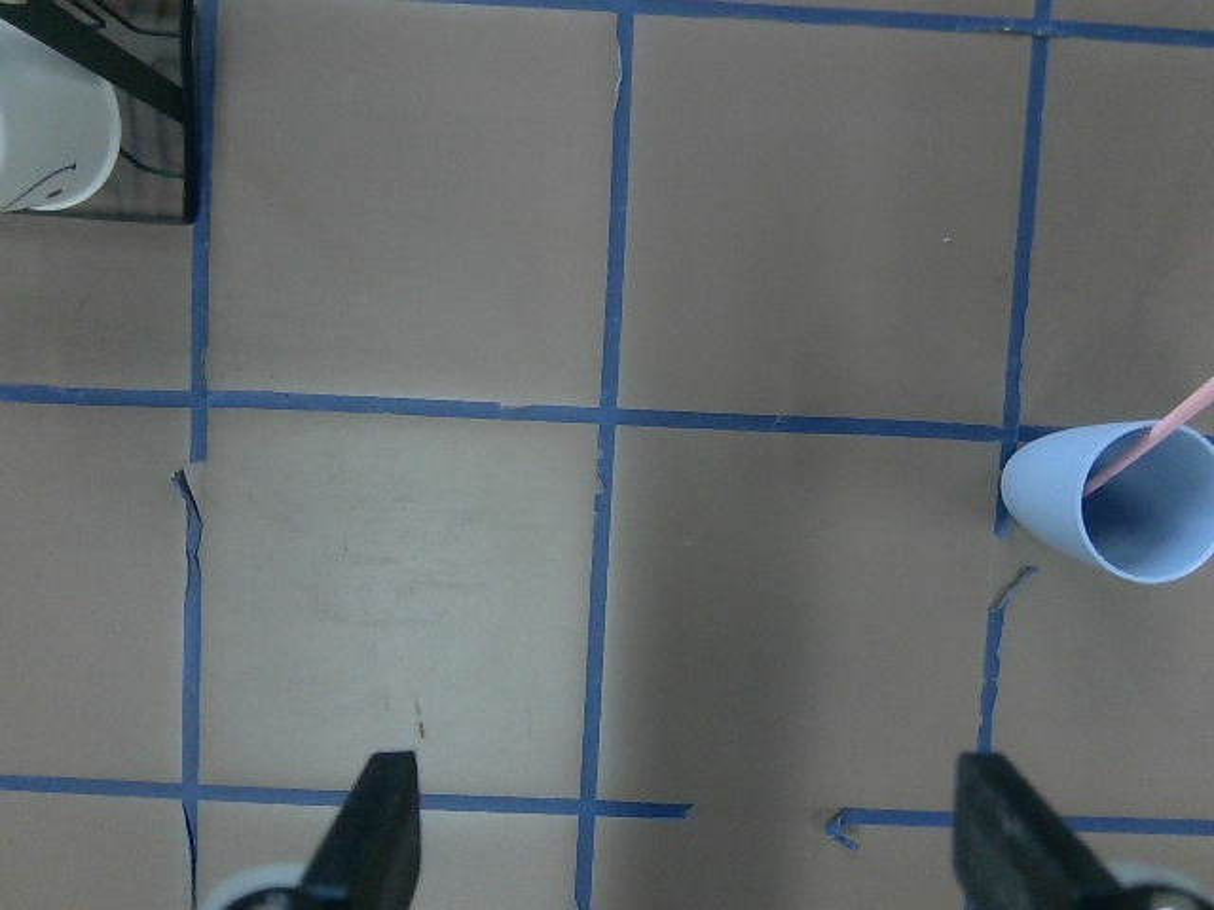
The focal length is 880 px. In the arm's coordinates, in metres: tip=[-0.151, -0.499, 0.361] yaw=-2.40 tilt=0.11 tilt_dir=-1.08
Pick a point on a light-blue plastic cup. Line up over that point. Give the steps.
Light-blue plastic cup: pixel (1144, 526)
Going straight down, the gripper lands at: (623, 547)
Error right in the image ≈ 0.283 m
Error up in the image ≈ 0.011 m
Image right, in the arm's axes = (cos(yaw), sin(yaw)) = (cos(-2.40), sin(-2.40)) = (-0.737, -0.675)
Image up, in the arm's axes = (-sin(yaw), cos(yaw)) = (0.675, -0.737)
Move = error right × image right + error up × image up = 0.283 × (-0.737, -0.675) + 0.011 × (0.675, -0.737) = (-0.201, -0.199) m
New position = tip + move = (-0.151, -0.499) + (-0.201, -0.199) = (-0.352, -0.698) m
Distance to move = √((-0.201)² + (-0.199)²) = 0.283 m
Lined up before the move (within 0.02 m)? 0.283 ≥ 0.02, so no
